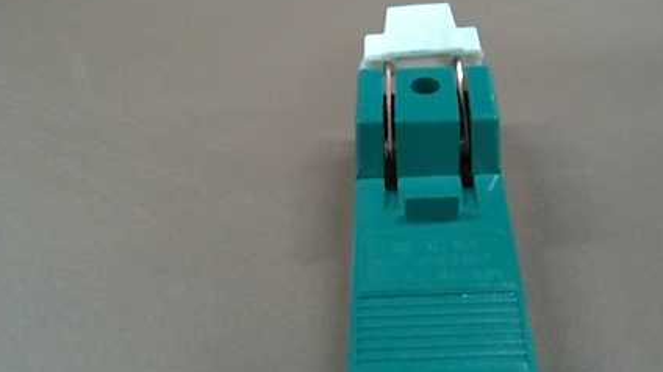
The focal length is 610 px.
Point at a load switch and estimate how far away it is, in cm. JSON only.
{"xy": [438, 282], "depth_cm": 15.1}
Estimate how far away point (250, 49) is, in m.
0.288
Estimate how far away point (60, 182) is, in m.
0.226
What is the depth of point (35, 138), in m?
0.245
